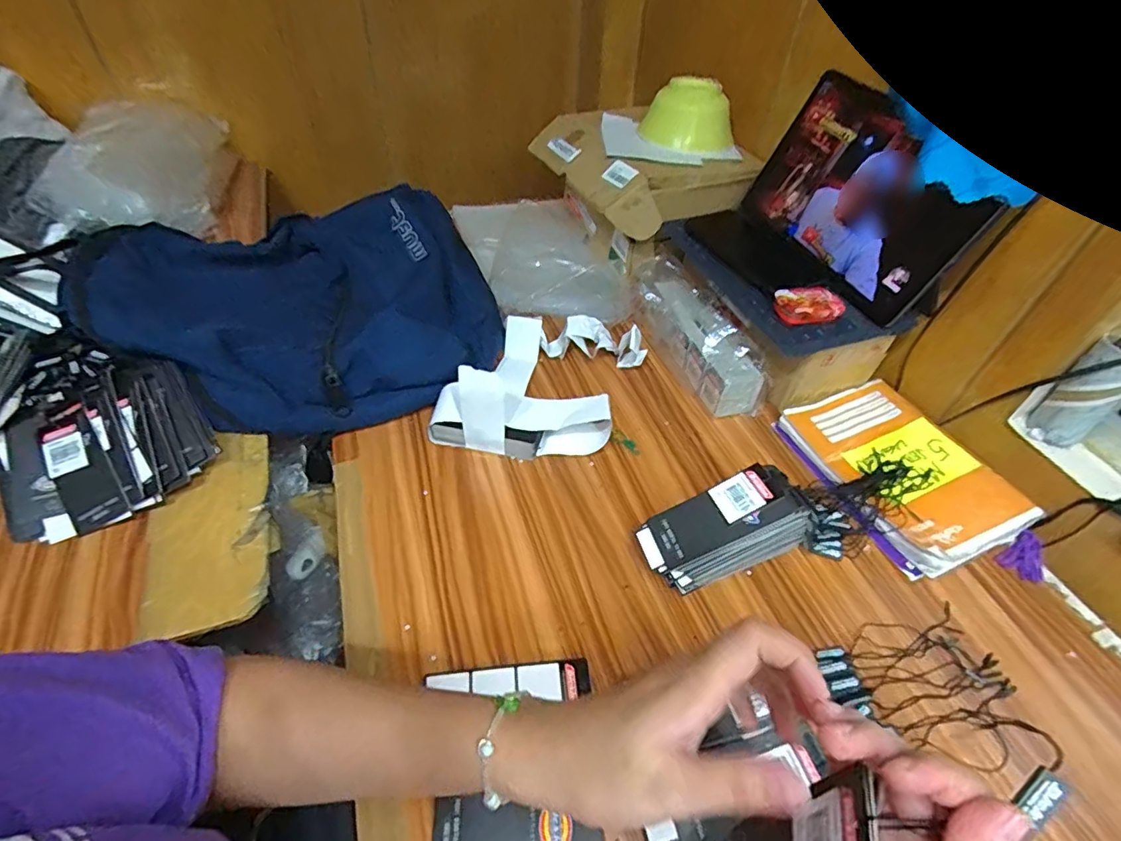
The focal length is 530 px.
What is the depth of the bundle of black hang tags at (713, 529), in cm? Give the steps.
Edge pixels: (649, 568), (801, 493)
True size ≈ 14.3 cm
Apparent size = √((801 − 649)² + (568 − 493)²) = 169 px
Depth = focal length × true size / apparent size = 530 × 14.3 / 169 = 44.8 cm
